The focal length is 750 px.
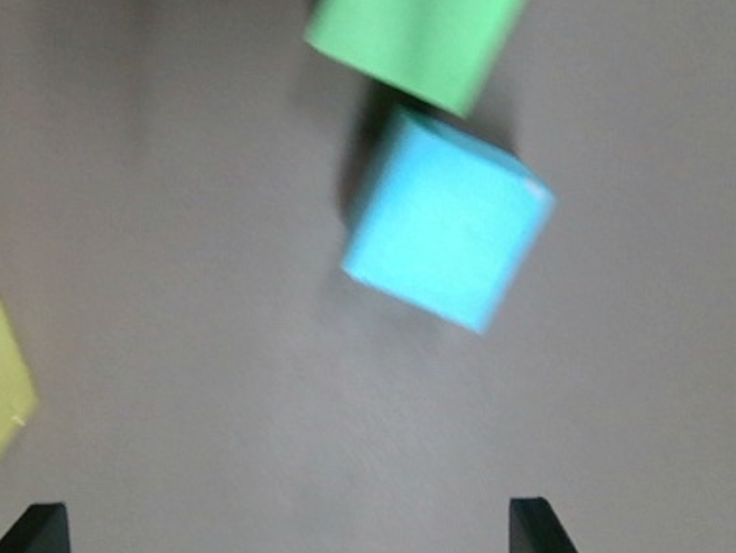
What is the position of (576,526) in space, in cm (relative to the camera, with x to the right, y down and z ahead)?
(10.8, 13.0, 39.9)

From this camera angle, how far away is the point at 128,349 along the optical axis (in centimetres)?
35.4

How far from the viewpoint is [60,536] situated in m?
0.147

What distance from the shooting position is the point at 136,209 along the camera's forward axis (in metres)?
0.330

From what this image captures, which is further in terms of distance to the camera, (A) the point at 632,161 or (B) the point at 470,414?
(B) the point at 470,414

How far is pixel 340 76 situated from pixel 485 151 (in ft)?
0.235

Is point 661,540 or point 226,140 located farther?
point 661,540

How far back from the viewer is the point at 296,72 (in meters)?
0.313

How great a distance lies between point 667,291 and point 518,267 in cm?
7.2

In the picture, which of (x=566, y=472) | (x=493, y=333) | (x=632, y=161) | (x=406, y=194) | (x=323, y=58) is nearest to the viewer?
(x=406, y=194)

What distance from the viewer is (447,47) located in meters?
0.257

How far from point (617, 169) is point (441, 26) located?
122mm

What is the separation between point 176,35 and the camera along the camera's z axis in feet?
1.001

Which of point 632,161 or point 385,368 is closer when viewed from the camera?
point 632,161

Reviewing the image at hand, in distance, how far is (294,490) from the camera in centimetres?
38.5

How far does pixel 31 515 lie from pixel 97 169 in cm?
21.2

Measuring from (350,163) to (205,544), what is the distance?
21.6 cm

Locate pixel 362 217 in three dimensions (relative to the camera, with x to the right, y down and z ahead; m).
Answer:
(-0.002, -0.024, 0.300)

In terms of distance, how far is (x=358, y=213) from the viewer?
0.319m

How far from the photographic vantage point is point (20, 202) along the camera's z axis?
12.87 inches

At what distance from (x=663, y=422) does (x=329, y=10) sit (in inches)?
10.28

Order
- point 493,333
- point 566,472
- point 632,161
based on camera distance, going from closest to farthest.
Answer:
point 632,161 → point 493,333 → point 566,472

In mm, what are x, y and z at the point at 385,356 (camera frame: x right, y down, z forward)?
(8, 38, 361)
